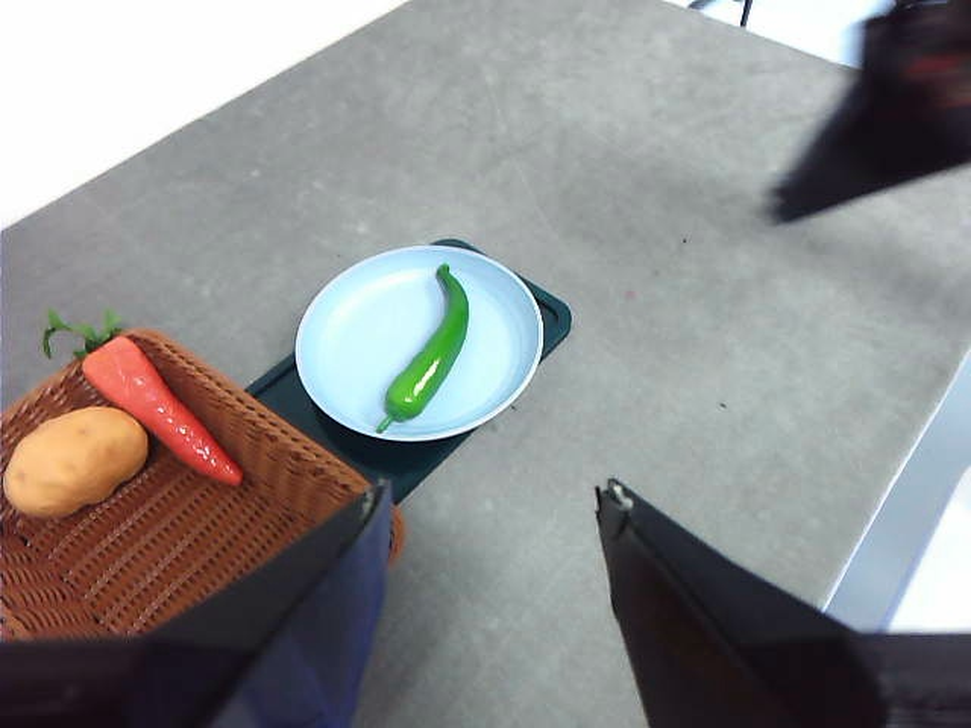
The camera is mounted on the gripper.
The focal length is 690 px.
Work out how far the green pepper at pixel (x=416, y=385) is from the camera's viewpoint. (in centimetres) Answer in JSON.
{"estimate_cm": 53.0}
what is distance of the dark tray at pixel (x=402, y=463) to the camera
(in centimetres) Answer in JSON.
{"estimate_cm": 51.3}
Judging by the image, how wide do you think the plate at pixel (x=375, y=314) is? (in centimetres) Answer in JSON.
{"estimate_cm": 19.8}
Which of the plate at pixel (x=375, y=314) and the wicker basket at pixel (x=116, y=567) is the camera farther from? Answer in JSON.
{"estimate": "plate"}
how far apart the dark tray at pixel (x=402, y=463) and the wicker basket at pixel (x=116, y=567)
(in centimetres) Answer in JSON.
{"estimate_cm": 20.0}
